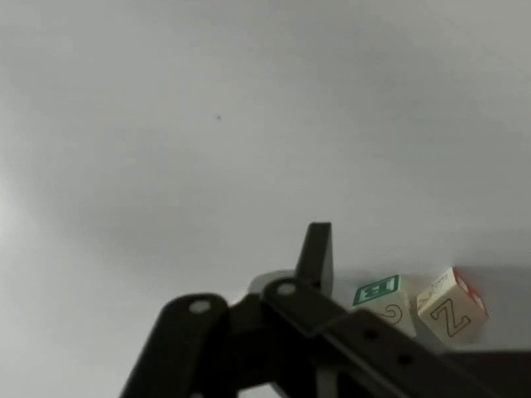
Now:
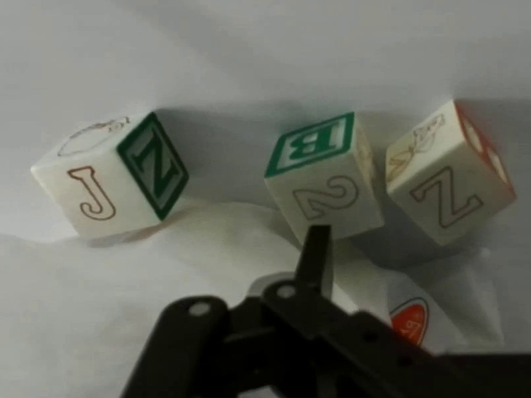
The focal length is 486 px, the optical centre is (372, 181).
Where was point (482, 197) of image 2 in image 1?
[469, 316]
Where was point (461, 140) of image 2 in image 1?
[455, 283]
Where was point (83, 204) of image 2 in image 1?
hidden
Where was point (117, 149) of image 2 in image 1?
hidden
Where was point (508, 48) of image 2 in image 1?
[478, 238]
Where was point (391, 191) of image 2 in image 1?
[420, 314]
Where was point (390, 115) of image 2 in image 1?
[418, 276]
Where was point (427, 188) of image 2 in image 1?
[439, 311]
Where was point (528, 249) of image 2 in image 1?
hidden
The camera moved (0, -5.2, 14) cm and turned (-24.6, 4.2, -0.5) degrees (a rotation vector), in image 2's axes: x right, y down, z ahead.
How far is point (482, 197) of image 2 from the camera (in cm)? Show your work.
Match in image 1: (469, 316)
Lens distortion: small
Without the rotation = (469, 316) rotated by (24.6, -4.2, 0.5) degrees = (430, 104)
Parallax in y = 104 - 197 = -93 px
Pixels from centre = 104 - 181 = -77 px
Depth = (focal length * move down - pixels from centre * move ahead) / parallax = (486 * (-5.2) - (-77) * 14) / (-93) = (-2527.2 - (-1078)) / (-93) = -1449.2 / (-93) = 15.6 cm
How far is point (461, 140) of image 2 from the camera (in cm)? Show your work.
Match in image 1: (455, 283)
Lens distortion: small
Without the rotation = (455, 283) rotated by (24.6, -4.2, 0.5) degrees = (418, 72)
Parallax in y = 72 - 140 = -68 px
Pixels from centre = 72 - 181 = -109 px
Depth = (focal length * move down - pixels from centre * move ahead) / parallax = (486 * (-5.2) - (-109) * 14) / (-68) = (-2527.2 - (-1526)) / (-68) = -1001.2 / (-68) = 14.7 cm
